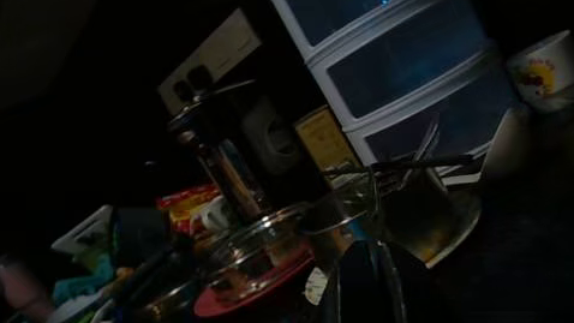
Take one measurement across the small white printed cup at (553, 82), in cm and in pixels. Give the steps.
Actual size ≈ 8.2 cm
Opposite edges: (535, 45), (566, 106)
Apparent size = √((566 − 535)² + (106 − 45)²) = 68 px
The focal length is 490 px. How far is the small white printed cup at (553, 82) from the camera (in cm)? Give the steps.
Depth = focal length × actual size ÷ apparent size = 490 × 8.2 ÷ 68 = 59.1 cm
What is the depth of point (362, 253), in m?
0.101
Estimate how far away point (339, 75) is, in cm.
59.0
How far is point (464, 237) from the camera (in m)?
0.377
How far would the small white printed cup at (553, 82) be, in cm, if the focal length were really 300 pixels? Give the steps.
Depth = focal length × actual size ÷ apparent size = 300 × 8.2 ÷ 68 = 36.2 cm
